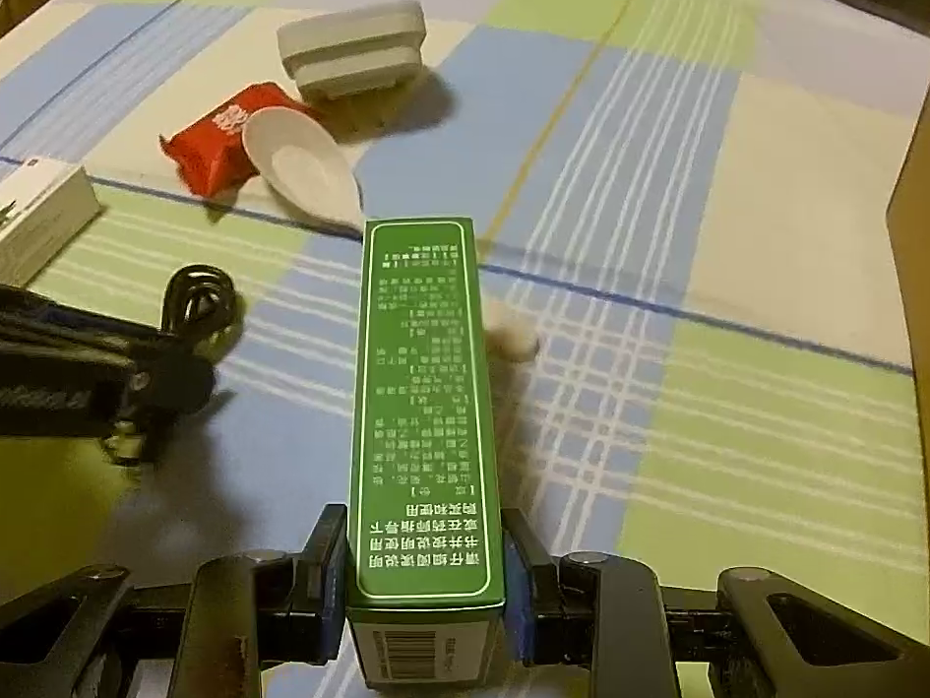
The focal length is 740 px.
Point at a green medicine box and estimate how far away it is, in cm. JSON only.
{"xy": [426, 595], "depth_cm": 11.9}
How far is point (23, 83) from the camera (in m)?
0.405
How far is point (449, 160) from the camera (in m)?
0.305
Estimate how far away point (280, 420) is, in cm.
23.2
